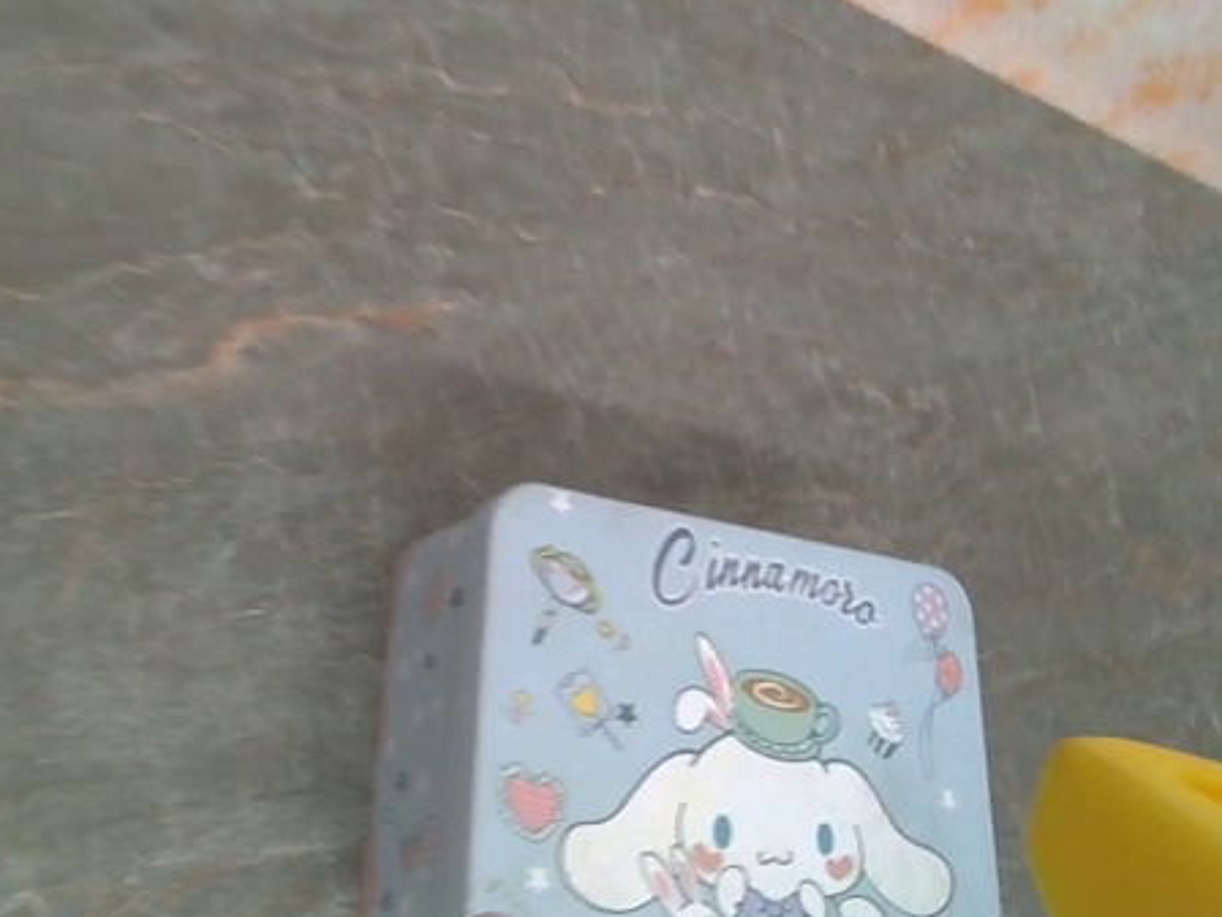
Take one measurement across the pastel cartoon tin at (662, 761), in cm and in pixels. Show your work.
True size ≈ 18.2 cm
Opposite edges: (382, 761), (983, 761)
Size in pixels = 983 - 382 = 601 px
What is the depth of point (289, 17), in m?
0.387
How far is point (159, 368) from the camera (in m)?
0.324
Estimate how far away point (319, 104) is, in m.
0.381
